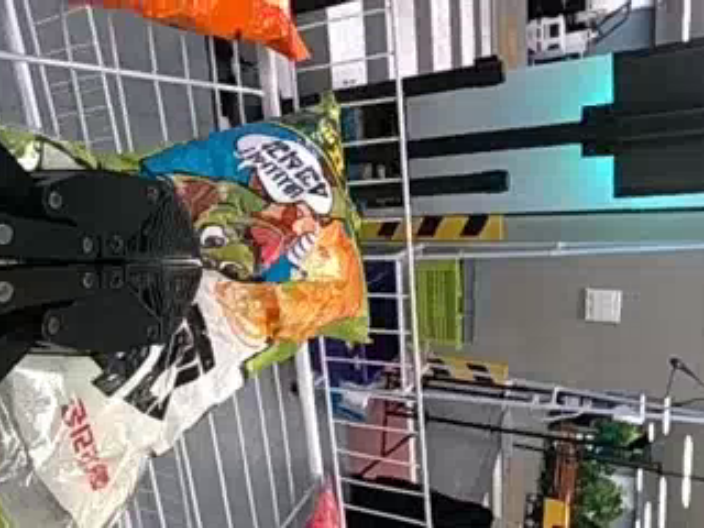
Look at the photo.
- Which is farther out, the spot at pixel (579, 262) or the spot at pixel (199, 273)?
- The spot at pixel (579, 262)
- Please compute the straight-line distance between the spot at pixel (691, 359) and the spot at pixel (199, 273).
- 199.1 centimetres
- For this image, determine the depth of the spot at pixel (229, 201).
- 22.3 centimetres
